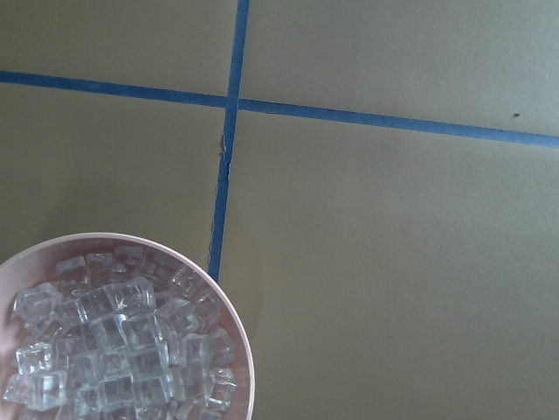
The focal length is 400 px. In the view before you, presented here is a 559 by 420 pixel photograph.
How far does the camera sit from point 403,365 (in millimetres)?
372

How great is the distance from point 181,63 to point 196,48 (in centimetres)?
1.9

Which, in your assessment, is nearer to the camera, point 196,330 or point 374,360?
point 196,330

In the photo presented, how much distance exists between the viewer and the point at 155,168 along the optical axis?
359 millimetres

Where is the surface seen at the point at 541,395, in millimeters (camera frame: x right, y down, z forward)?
(246, 176, 379)

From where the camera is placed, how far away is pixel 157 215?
0.360 meters

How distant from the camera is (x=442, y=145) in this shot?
0.371 m

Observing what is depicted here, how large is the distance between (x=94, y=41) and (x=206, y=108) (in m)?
0.114

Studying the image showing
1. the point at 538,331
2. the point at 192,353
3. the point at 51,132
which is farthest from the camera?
the point at 538,331

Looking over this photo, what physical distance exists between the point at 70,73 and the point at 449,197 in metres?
0.358

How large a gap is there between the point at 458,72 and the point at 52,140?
0.370 m

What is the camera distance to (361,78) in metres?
0.366

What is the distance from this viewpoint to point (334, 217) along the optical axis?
1.206 feet

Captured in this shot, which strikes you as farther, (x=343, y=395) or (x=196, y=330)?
(x=343, y=395)

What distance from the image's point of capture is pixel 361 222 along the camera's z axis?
0.369 metres

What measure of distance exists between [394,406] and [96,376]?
259 mm

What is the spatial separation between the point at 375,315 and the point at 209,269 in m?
0.157

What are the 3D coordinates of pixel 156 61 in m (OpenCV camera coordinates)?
(-0.110, -0.130, 0.358)

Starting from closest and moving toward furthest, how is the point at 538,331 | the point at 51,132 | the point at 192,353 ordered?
the point at 192,353, the point at 51,132, the point at 538,331

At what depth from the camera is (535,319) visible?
1.240ft

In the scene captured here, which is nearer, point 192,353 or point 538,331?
point 192,353

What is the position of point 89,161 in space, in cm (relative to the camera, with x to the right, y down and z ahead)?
(-16.9, -4.2, 35.7)

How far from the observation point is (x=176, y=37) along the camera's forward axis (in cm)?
35.9
